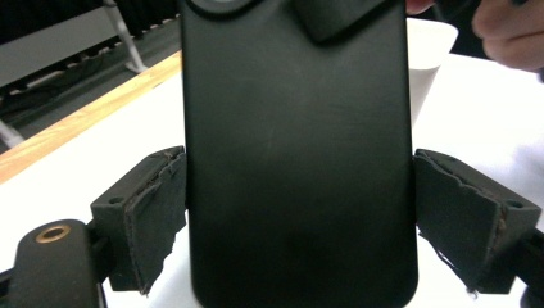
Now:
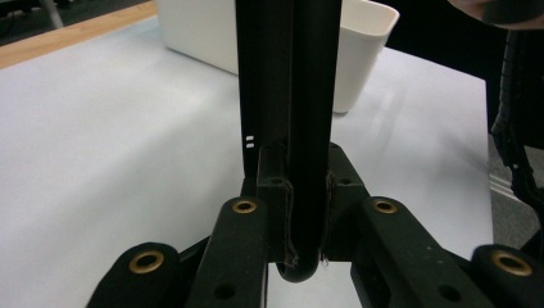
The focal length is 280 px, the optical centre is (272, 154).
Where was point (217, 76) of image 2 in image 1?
hidden
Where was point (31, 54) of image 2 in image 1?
[115, 105]
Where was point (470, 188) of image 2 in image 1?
out of view
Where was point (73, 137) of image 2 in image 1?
hidden
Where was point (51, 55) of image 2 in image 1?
[129, 107]
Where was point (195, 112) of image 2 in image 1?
hidden
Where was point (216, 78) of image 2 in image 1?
hidden
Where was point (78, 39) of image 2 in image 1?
[149, 85]
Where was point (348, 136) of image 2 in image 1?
hidden
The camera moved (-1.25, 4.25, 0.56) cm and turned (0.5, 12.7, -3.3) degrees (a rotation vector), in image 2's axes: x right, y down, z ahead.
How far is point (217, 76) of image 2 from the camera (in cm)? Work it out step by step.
Match in image 1: hidden, so can't triangulate
Depth by eye ≈ 34.0 cm
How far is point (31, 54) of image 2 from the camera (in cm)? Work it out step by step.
Match in image 1: (115, 105)
Lens distortion: small
Corrected for the turn = (115, 105) rotated by (-0.5, -12.7, 3.3) degrees = (24, 87)
Parallax in y = 87 - 54 = 33 px
Pixels from centre = 87 - 154 = -67 px
Depth = (focal length × move down - pixels from centre × move ahead) / parallax = (280 × 4.25 - (-67) × 0.56) / 33 = (1190 - (-37.52)) / 33 = 1227.52 / 33 = 37.2 cm
